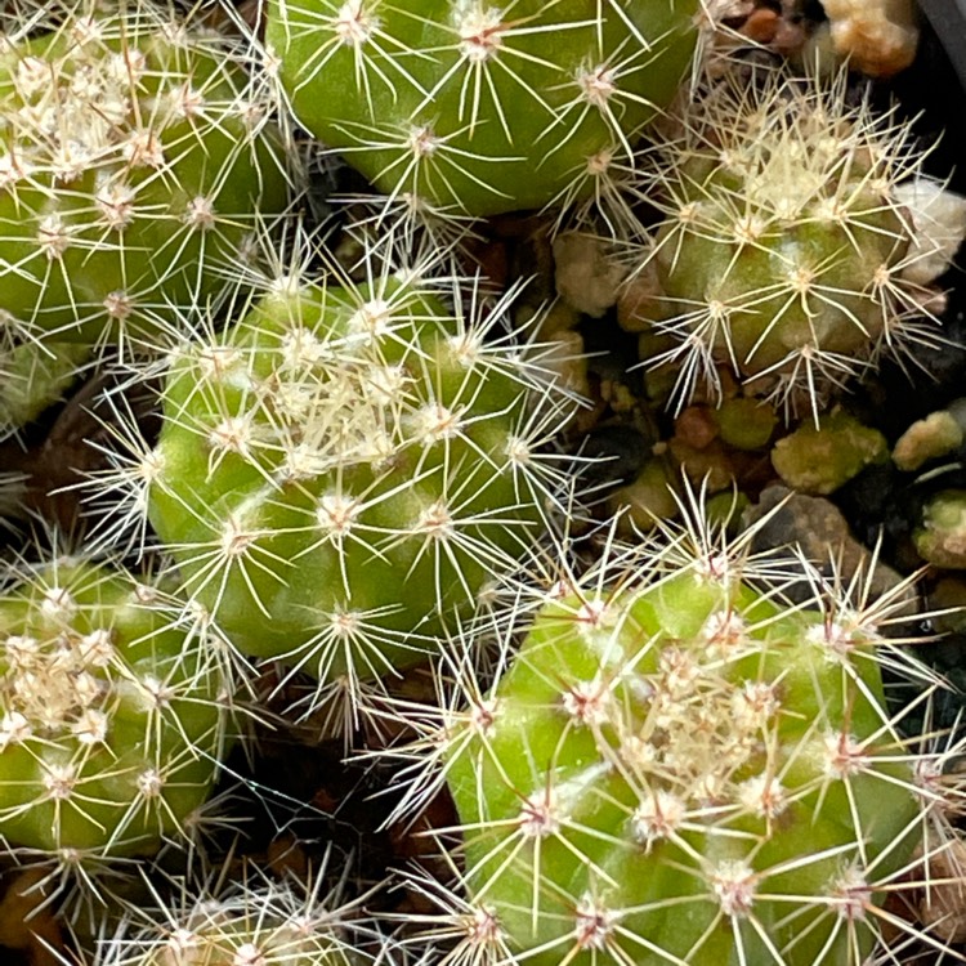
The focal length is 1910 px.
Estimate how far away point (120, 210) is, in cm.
9.3
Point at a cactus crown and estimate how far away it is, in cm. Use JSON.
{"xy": [349, 464], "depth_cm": 8.8}
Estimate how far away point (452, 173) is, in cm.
9.1
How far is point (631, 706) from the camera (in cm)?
8.0
